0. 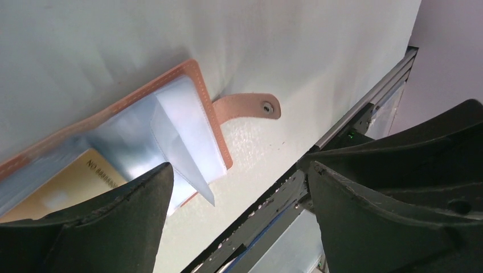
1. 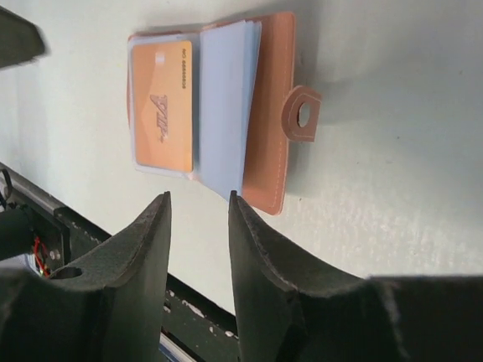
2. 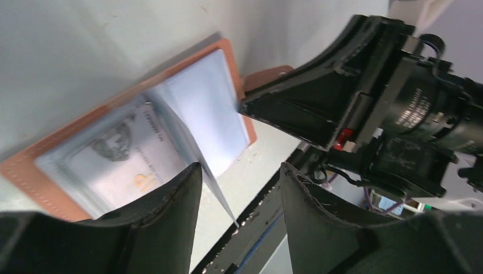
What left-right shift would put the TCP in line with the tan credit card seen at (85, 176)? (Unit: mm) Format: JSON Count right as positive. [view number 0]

{"right_mm": -78}

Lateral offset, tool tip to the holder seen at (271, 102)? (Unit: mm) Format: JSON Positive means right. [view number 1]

{"right_mm": 38}

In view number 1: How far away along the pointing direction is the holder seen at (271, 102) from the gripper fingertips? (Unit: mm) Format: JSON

{"value_mm": 60}

